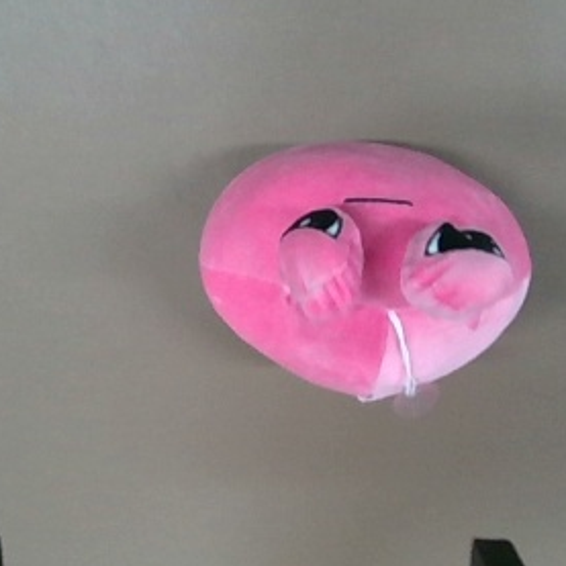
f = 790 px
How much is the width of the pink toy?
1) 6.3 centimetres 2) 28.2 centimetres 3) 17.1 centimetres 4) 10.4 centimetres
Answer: 3
